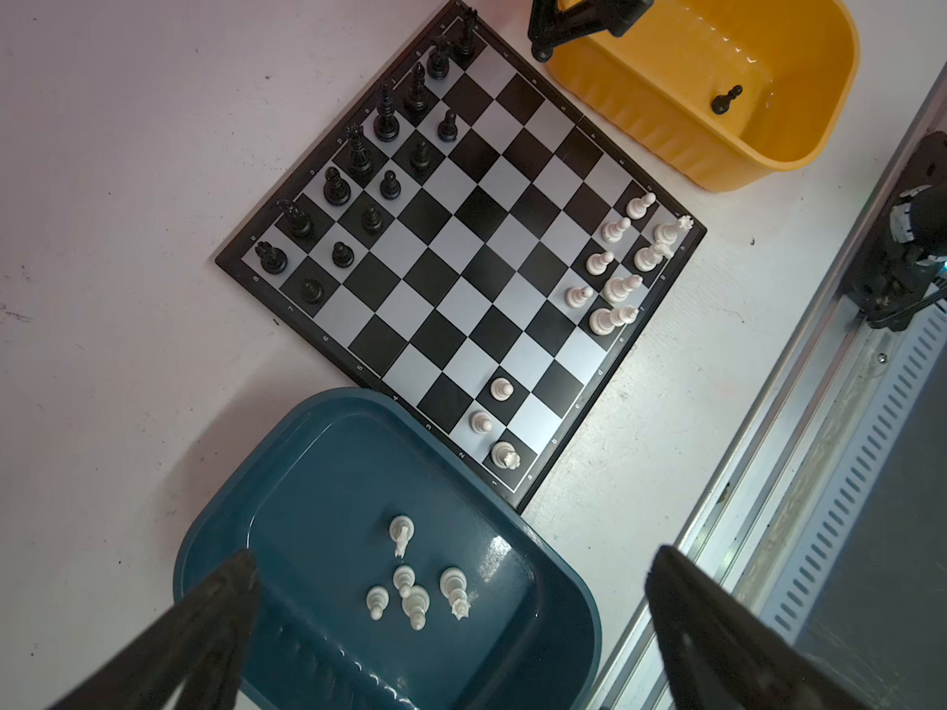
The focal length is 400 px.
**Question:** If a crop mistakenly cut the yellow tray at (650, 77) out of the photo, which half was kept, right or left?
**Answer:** left

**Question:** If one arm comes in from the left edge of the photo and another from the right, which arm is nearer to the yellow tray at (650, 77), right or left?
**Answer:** right

